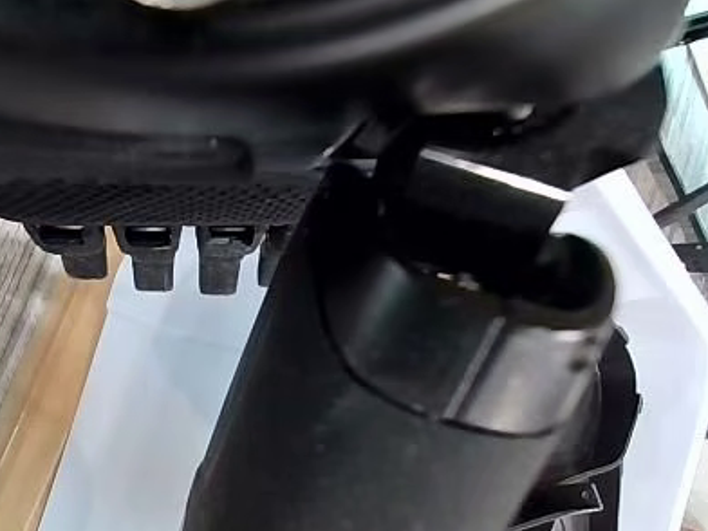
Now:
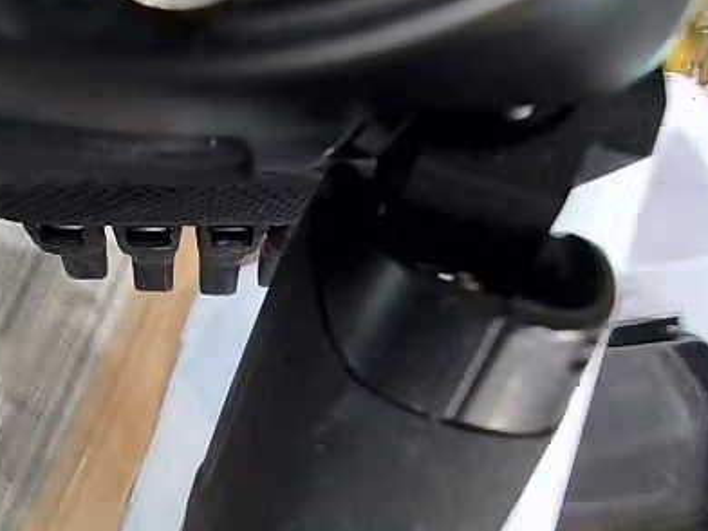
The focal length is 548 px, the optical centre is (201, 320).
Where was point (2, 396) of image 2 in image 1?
out of view
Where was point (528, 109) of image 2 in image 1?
on the gripper
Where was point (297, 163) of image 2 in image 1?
on the gripper
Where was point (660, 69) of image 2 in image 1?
on the gripper
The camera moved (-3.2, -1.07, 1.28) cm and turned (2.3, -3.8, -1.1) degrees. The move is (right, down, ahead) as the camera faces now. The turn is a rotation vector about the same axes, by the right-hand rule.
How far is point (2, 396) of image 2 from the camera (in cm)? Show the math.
Match in image 1: out of view, so can't triangulate
Estimated depth ~ 53.9 cm
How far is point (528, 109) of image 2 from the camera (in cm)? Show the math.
Match in image 1: it moves with the camera, so can't triangulate
Estimated depth ~ 5.5 cm
